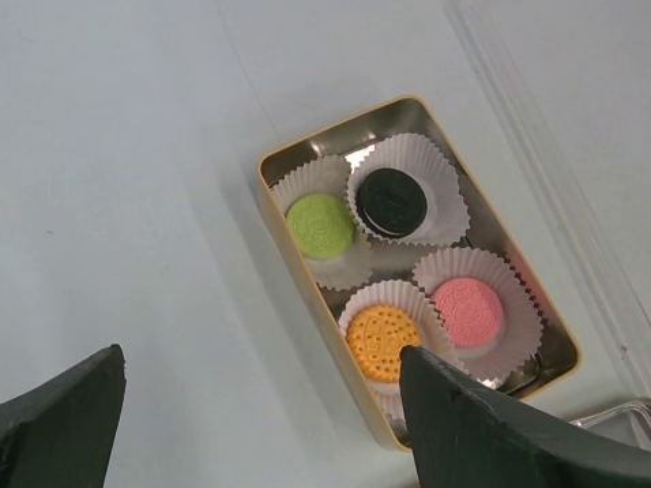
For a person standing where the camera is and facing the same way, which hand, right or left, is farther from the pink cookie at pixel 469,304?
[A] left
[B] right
A
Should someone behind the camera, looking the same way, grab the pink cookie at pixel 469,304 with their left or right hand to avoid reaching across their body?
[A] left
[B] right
B
